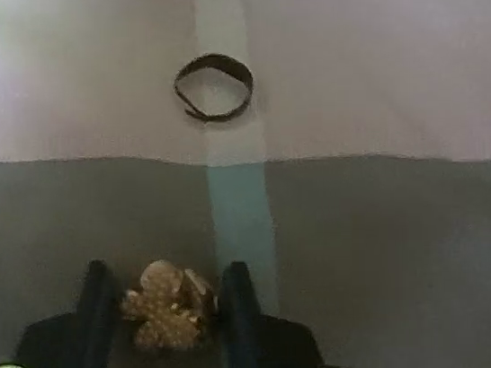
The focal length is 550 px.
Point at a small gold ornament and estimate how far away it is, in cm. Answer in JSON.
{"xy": [172, 302], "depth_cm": 11.8}
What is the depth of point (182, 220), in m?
0.135
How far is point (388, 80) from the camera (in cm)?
15.6
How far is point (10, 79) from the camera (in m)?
0.152
